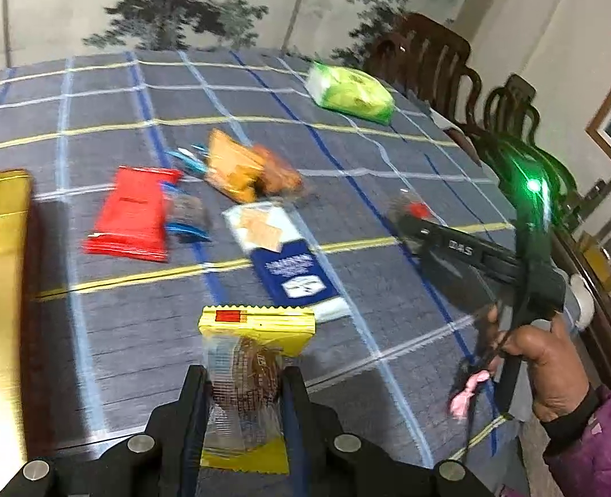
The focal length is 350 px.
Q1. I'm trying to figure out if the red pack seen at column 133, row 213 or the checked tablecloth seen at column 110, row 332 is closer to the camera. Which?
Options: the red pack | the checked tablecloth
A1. the checked tablecloth

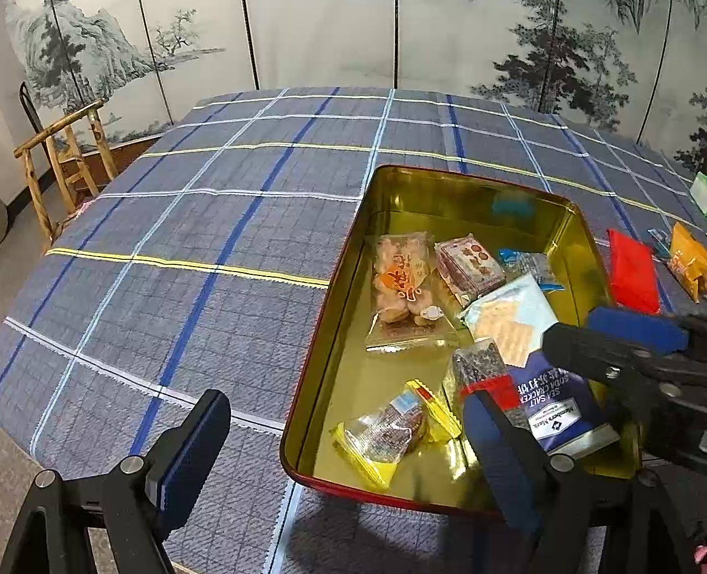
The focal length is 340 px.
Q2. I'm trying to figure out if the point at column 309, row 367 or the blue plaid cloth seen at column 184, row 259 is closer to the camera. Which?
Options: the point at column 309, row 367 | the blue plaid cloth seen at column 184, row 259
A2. the point at column 309, row 367

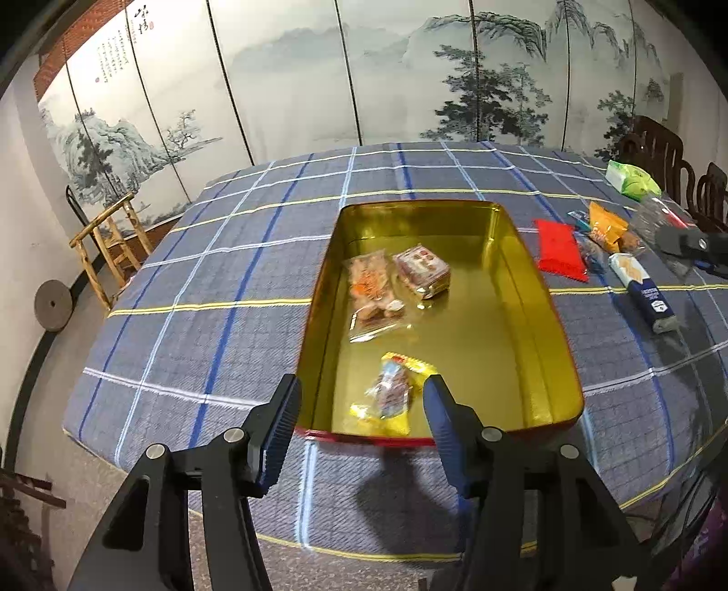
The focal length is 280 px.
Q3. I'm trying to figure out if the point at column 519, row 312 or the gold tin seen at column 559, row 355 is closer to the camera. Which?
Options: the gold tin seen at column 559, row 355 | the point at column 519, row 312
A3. the gold tin seen at column 559, row 355

